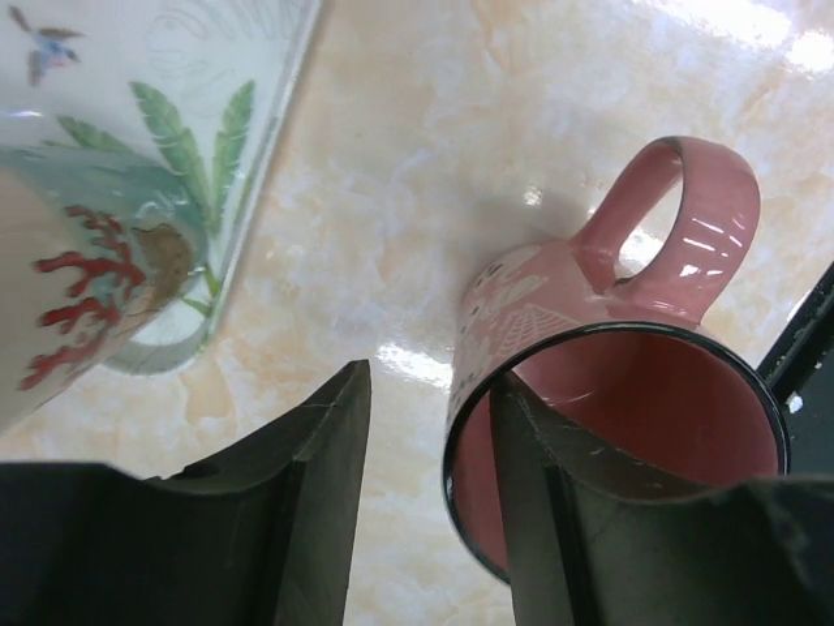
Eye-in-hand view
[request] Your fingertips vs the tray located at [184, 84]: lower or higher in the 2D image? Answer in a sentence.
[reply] The fingertips are lower in the 2D image.
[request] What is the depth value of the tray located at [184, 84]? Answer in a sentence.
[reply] Judging by eye, the tray located at [184, 84] is 21.6 centimetres from the camera.
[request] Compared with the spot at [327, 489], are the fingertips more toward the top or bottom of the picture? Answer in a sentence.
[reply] The fingertips are closer to the top edge than the spot at [327, 489].
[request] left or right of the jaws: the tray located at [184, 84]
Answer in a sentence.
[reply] Compared with the jaws, the tray located at [184, 84] is off to the left.
